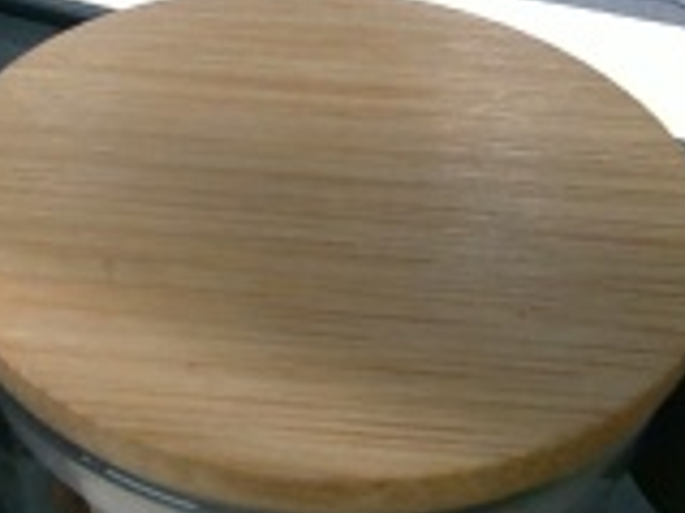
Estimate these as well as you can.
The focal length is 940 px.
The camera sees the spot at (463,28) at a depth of 8.9 cm.
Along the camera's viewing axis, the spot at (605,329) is 6.6 cm out.
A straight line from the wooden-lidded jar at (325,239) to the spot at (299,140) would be 1.1 cm long.
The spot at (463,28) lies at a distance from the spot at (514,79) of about 0.9 cm.
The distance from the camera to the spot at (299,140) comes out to 7.5 cm.
